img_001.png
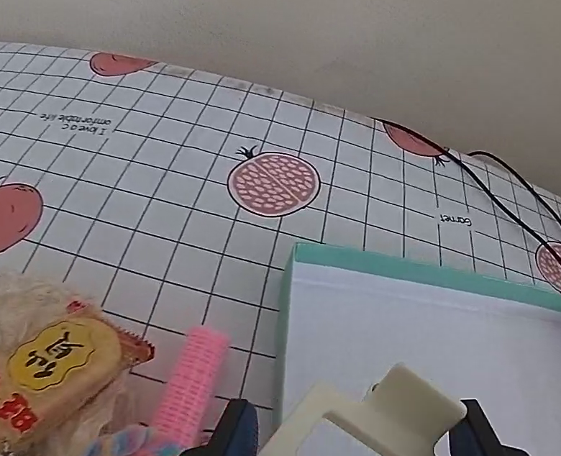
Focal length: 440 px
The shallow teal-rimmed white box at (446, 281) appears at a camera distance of 10.2 inches.
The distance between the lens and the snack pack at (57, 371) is 6.0 inches.
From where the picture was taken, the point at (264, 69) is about 18.3 inches away.
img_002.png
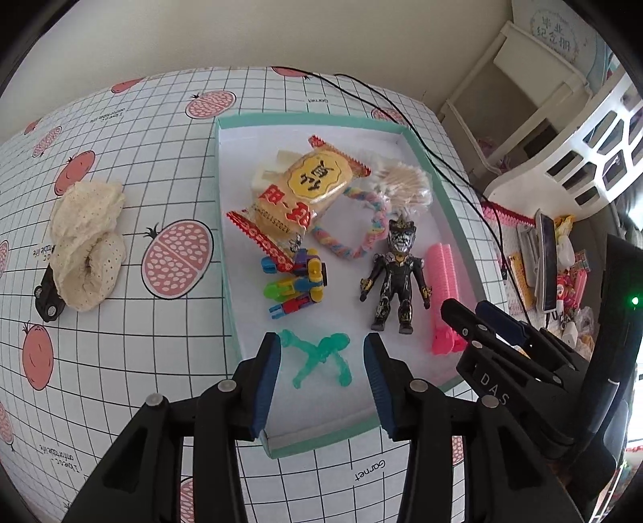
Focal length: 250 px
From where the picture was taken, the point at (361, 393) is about 7.1 inches away.
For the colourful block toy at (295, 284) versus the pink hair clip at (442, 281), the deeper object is the pink hair clip.
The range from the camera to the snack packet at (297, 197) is 5.9 inches.
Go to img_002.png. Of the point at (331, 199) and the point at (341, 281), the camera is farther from the point at (341, 281).
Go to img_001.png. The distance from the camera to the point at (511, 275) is 12.1 inches.
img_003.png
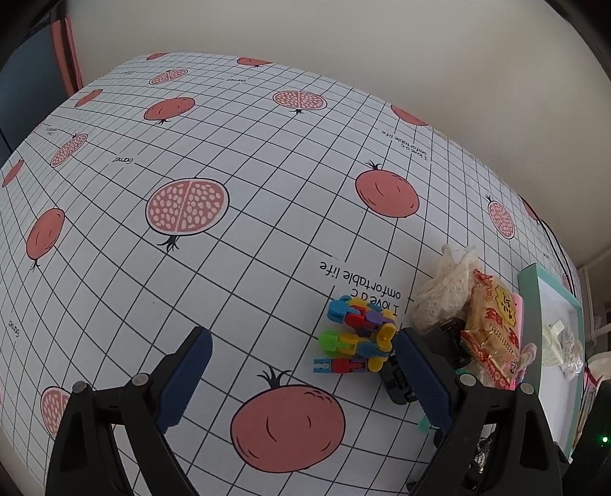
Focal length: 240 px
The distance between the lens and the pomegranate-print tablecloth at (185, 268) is 5.9 inches.
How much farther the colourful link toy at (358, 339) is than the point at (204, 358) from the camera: 0.9 inches.
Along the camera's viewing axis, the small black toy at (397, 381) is 4.6 inches out.
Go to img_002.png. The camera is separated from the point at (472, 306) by 8.8 inches.
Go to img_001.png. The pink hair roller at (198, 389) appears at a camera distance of 7.3 inches.
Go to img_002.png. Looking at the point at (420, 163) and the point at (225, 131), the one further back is the point at (420, 163).
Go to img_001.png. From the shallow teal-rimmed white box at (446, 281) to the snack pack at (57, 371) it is 8.7 inches.
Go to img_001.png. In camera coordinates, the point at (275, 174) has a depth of 12.7 inches.
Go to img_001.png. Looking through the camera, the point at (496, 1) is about 14.0 inches away.
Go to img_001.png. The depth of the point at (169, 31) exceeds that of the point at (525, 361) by 7.8 inches.
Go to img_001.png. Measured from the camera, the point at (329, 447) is 7.8 inches away.
